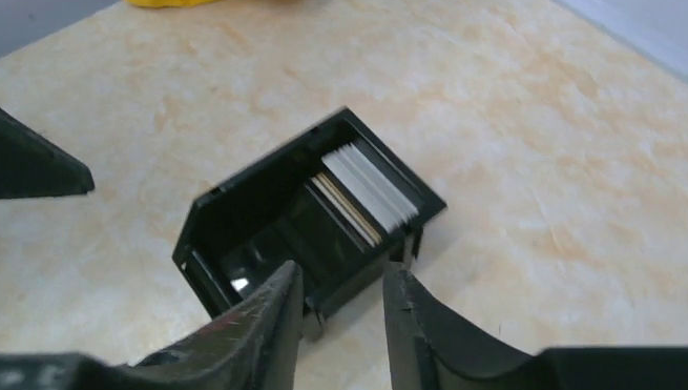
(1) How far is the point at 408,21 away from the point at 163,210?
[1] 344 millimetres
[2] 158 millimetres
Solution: [1] 344 millimetres
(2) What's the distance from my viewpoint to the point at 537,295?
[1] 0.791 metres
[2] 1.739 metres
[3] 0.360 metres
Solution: [3] 0.360 metres
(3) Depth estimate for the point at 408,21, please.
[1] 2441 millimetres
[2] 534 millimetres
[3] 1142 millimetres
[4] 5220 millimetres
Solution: [2] 534 millimetres
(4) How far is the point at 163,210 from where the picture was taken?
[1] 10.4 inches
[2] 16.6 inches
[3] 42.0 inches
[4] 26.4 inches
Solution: [2] 16.6 inches
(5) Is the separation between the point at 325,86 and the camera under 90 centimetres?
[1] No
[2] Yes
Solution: [2] Yes
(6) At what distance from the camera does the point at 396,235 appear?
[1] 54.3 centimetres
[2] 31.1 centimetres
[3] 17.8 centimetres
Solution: [2] 31.1 centimetres
